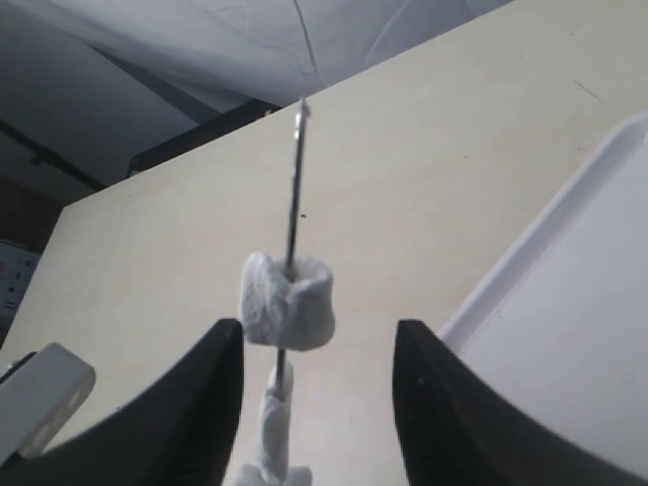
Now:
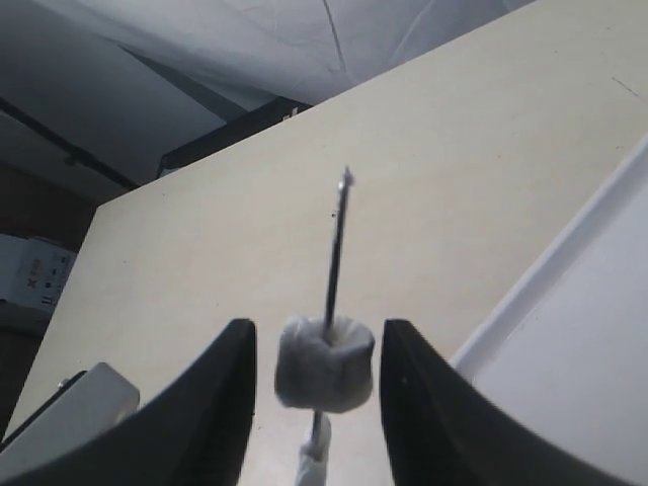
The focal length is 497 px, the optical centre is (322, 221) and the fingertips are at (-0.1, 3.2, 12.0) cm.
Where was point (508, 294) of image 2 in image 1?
[474, 291]
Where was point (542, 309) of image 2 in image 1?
[505, 307]
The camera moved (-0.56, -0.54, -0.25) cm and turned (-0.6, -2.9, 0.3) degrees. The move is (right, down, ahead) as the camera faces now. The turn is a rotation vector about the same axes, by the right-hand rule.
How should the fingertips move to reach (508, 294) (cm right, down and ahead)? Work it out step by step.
Match in image 1: (474, 291)
Lens distortion: small
Corrected for the turn = (474, 291) rotated by (0.6, 2.9, -0.3) degrees = (502, 286)
Parallax in y = 286 − 294 = -8 px, too small to triangulate
Depth ≈ 34.7 cm
Right of the camera = (x − centre x) × depth ÷ focal length = (508 − 322) × 34.7 ÷ 497 = 13.0 cm
Down from the camera = (y − centre y) × depth ÷ focal length = (294 − 221) × 34.7 ÷ 497 = 5.1 cm
From the fingertips = (right, down, depth) − fingertips = (13.0, 5.1, 34.7) − (-0.1, 3.2, 12.0) = (13.1, 1.9, 22.7) cm
Would the fingertips close on that exact spot? no
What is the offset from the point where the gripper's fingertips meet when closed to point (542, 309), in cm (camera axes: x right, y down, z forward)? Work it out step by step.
Match in image 1: (505, 307)
Lens distortion: small
Corrected for the turn = (505, 307) rotated by (0.6, 2.9, -0.3) degrees = (534, 302)
Parallax in x = 534 − 542 = -8 px, too small to triangulate
Depth ≈ 33.5 cm
Right of the camera ≈ 14.7 cm
Down from the camera ≈ 5.8 cm
From the fingertips = (right, down, depth) − fingertips = (14.7, 5.8, 33.5) − (-0.1, 3.2, 12.0) = (14.8, 2.6, 21.5) cm
Would the fingertips close on that exact spot? no
